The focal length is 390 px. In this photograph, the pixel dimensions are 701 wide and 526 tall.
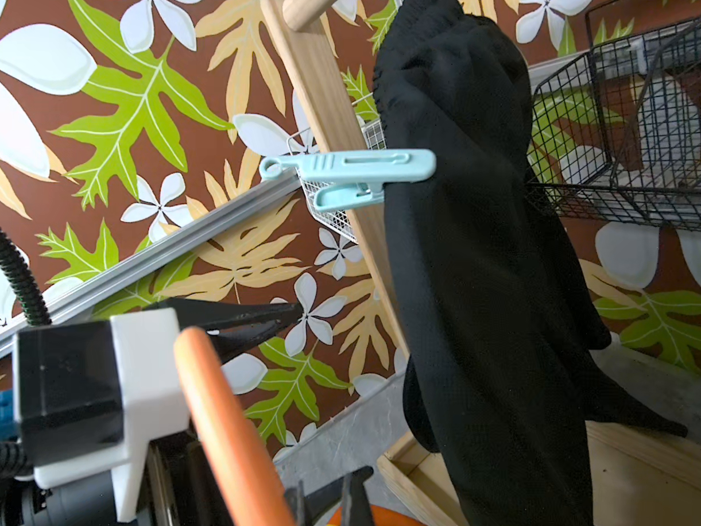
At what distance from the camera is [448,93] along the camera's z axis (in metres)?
0.217

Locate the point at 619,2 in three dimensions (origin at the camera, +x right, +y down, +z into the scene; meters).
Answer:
(0.273, -0.249, 0.454)

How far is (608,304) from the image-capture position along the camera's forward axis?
0.651m

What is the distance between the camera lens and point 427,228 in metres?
0.172

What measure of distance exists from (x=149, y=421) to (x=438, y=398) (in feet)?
0.413

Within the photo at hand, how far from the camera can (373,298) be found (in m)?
0.764

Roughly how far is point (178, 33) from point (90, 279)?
34.4 centimetres

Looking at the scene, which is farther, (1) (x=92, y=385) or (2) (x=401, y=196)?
(2) (x=401, y=196)

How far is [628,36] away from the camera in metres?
0.435

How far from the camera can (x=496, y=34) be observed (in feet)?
0.852

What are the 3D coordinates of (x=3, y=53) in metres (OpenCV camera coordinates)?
(-0.424, -0.238, 0.437)

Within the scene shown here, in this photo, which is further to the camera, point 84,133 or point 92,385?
point 84,133

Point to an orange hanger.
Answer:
(250, 482)

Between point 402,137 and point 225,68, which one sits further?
point 225,68

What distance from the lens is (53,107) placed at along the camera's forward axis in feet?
1.537

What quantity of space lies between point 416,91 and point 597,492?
19.04 inches

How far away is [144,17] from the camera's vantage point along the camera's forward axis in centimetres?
50.3
